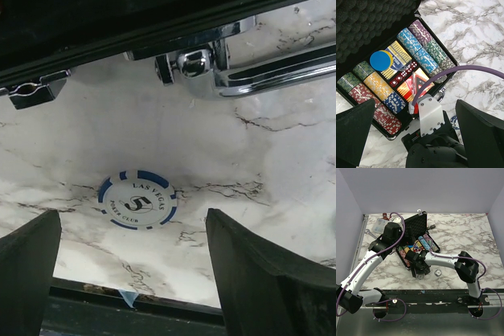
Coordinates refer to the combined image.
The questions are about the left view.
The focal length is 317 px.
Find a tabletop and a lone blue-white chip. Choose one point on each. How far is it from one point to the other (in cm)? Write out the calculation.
Tabletop: at (7, 156), depth ≈ 14.8 cm
Lone blue-white chip: at (136, 199), depth ≈ 16.0 cm
Gap across the image ≈ 6.4 cm
Depth gap = 16.0 - 14.8 = 1.2 cm
Straight-line distance = √(gap across the image² + depth gap²) = √(6.4² + 1.2²) = 6.5 cm
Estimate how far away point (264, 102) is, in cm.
12.4
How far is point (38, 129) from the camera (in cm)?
13.8
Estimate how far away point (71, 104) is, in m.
0.129
